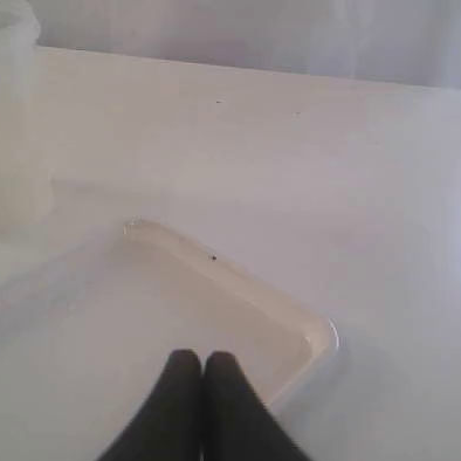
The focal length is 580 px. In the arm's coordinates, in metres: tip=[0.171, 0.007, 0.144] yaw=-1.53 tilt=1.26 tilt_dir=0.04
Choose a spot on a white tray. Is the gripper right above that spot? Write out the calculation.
White tray: pixel (59, 373)
Spot straight below the gripper: below the image
Error right in the image ~ -0.066 m
Error up in the image ~ 0.119 m
Image right, in the arm's axes = (cos(yaw), sin(yaw)) = (cos(-1.53), sin(-1.53)) = (0.041, -0.999)
Image up, in the arm's axes = (-sin(yaw), cos(yaw)) = (0.999, 0.041)
Move = error right * image right + error up * image up = -0.066 * (0.041, -0.999) + 0.119 * (0.999, 0.041) = (0.116, 0.071) m
Target = tip + move = (0.171, 0.007) + (0.116, 0.071) = (0.287, 0.078) m
Length of the move = sqrt(0.116**2 + 0.071**2) = 0.136 m
Lined up (within 0.02 m)? 0.136 >= 0.02, so no
